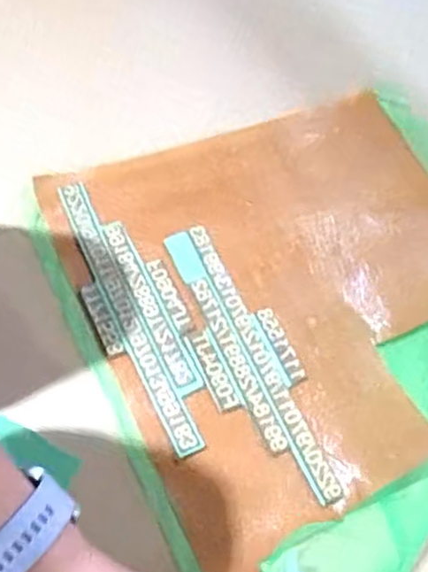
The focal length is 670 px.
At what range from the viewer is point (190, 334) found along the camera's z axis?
0.521 m

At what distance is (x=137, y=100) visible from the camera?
2.984ft

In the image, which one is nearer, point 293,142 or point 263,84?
point 293,142

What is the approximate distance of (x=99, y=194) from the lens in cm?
59.9

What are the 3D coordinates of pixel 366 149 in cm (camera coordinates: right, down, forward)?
(13.7, -12.0, 62.1)

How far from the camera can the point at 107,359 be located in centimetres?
50.9

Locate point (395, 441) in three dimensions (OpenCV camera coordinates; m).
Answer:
(0.131, 0.112, 0.469)

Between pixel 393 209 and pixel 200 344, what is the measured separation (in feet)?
0.686

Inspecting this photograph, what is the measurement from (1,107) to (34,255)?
482 mm

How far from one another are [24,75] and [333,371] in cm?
63.5

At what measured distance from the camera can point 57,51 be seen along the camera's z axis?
35.02 inches

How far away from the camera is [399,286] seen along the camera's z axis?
0.550 metres

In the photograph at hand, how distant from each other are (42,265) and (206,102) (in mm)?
420

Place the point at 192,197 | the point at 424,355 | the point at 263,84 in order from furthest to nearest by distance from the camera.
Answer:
the point at 263,84, the point at 192,197, the point at 424,355

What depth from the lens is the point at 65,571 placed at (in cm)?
26.7

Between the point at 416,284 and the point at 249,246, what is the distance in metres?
0.140

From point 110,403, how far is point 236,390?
3.70 inches

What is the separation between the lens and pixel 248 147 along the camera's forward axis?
615 millimetres

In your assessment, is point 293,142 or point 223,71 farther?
point 223,71

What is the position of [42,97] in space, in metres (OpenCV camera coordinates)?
(-0.228, -0.246, 0.943)

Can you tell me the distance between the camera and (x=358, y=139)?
0.625m

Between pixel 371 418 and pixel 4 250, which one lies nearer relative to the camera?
pixel 371 418

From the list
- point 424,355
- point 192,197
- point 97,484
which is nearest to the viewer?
point 97,484
